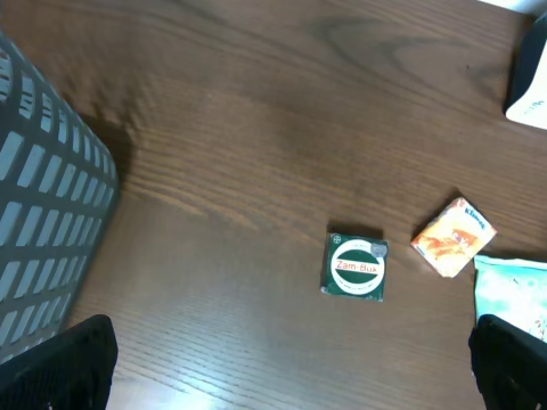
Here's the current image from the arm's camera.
[request] Roughly how far is pixel (417, 44) from pixel (351, 44) in the actual scene?
[reply] Estimated: 82 mm.
[request] Roughly how far is pixel (441, 318) from pixel (165, 305) in the actual scene?
[reply] Estimated: 299 mm.
[request] Roughly how far is pixel (261, 268) from pixel (161, 73) in the actual scene?
[reply] Estimated: 252 mm.
[request] Compute the depth of pixel (165, 305) in camera coordinates.
[reply] 396 mm, roughly.
[request] Estimate how far from the lens pixel (417, 44) is.
[reply] Close to 445 mm.
[request] At what distance from the camera does pixel (441, 318) appear?
[reply] Roughly 398 mm from the viewpoint.
[request] What's the range from the camera to pixel (261, 268)?
[reply] Somewhere near 403 mm.
